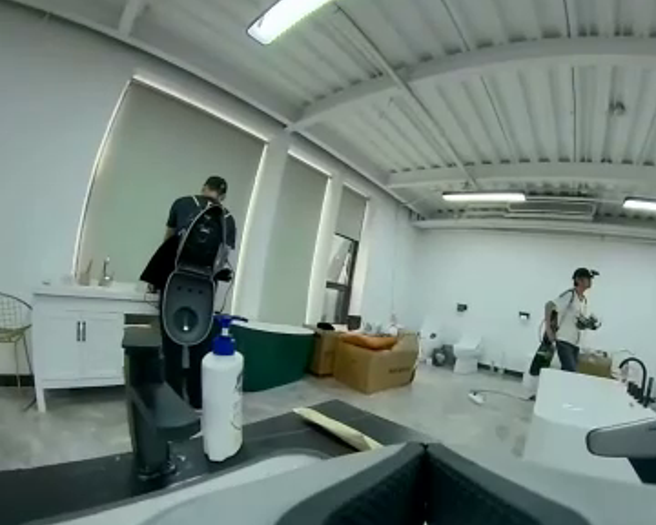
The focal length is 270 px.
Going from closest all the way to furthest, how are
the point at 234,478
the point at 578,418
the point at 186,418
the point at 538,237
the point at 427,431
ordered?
the point at 186,418
the point at 234,478
the point at 578,418
the point at 427,431
the point at 538,237

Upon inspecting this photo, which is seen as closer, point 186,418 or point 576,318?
point 186,418

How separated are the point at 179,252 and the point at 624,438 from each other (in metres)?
2.08

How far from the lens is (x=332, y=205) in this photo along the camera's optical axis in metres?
4.12

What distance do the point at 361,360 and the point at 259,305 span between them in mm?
1393

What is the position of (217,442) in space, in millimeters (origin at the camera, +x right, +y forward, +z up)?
(-172, 353, -242)

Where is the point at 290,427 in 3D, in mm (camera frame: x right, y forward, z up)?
(-85, 469, -297)

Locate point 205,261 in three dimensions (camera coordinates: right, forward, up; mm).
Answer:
(-824, 1916, 20)

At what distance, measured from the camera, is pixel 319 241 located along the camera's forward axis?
405.3 cm

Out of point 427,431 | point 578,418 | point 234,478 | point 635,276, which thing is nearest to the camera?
point 234,478

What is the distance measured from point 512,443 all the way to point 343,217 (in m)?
3.82

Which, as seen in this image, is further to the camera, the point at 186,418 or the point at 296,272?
the point at 296,272

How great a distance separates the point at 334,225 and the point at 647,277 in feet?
16.07

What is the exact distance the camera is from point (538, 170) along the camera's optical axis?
277.1 cm

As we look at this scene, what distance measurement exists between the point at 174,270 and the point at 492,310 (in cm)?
445.2

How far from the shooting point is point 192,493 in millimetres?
278

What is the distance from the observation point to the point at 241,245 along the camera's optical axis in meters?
3.28

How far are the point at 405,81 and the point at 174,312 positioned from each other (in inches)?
96.27

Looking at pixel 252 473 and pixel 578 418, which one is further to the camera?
pixel 578 418

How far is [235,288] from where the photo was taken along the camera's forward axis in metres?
3.23

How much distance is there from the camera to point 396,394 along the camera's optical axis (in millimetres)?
2680

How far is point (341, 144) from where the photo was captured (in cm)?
381.5

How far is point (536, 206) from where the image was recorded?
135.39 inches
